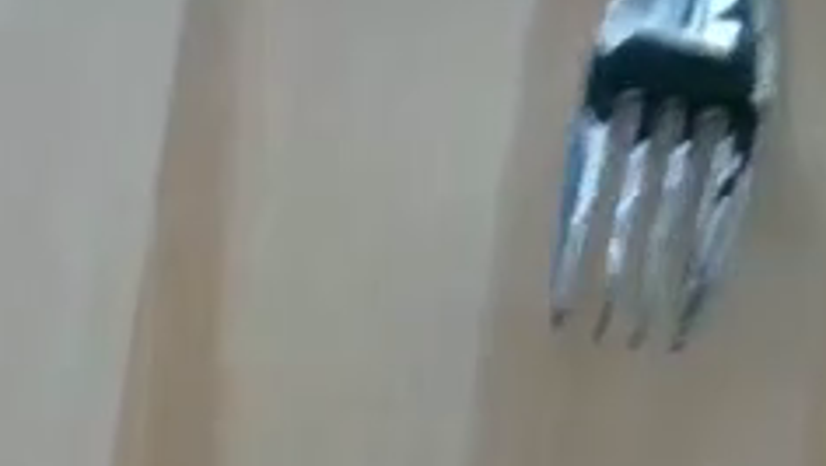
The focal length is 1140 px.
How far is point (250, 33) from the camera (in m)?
0.15
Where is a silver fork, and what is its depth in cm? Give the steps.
Location: (677, 92)
Opposite edges: (602, 19), (779, 65)
Apparent size = √((779 - 602)² + (65 - 19)²) = 183 px
Physical size ≈ 2.4 cm
Depth = focal length · physical size / apparent size = 1140 · 2.4 / 183 = 15.0 cm
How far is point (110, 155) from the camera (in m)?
0.15
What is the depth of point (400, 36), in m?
0.15
